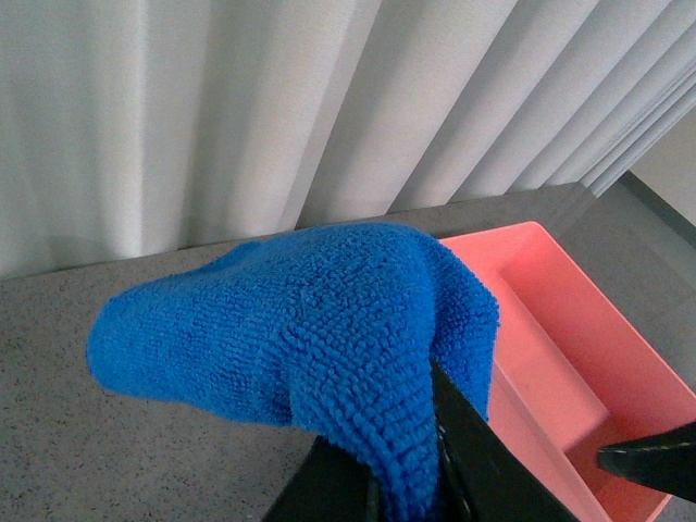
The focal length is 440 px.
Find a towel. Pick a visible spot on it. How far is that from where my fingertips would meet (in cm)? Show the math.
Where the fingertips would meet: pixel (385, 359), depth: about 10.2 cm
Towel: pixel (312, 328), depth: about 7.8 cm
Forward = object depth - fingertip depth = 7.8 - 10.2 = -2.4 cm
Right of the fingertips: about -1.5 cm
Down from the fingertips: about -1.0 cm
Distance = sqrt(forward^2 + right^2 + down^2) = sqrt((-2.4)^2 + (-1.5)^2 + (-1.0)^2) = 3.0 cm
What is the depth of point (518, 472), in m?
0.062
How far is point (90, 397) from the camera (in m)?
0.378
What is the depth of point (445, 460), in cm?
6.5
